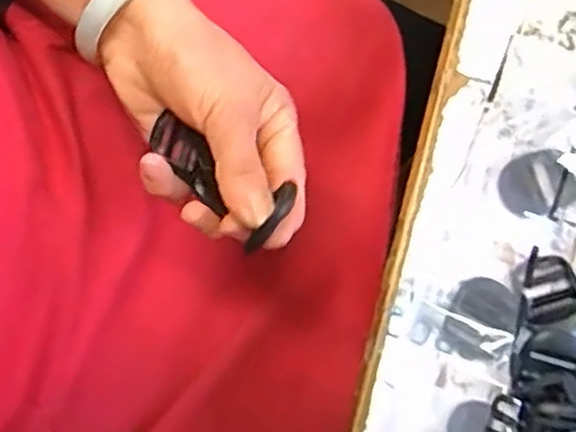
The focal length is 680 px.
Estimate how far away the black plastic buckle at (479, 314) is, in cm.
34.3
